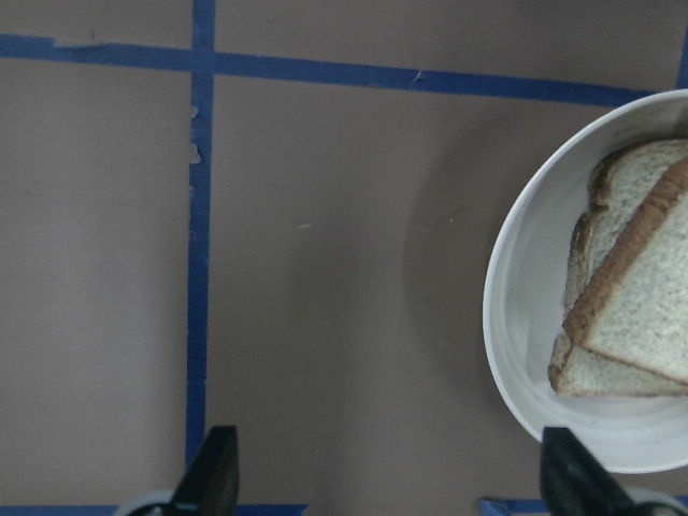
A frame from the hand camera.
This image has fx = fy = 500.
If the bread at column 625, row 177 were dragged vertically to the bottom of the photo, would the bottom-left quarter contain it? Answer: No.
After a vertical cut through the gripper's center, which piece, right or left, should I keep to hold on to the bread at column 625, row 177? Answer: Right.
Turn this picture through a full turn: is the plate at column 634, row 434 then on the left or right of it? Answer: Right.
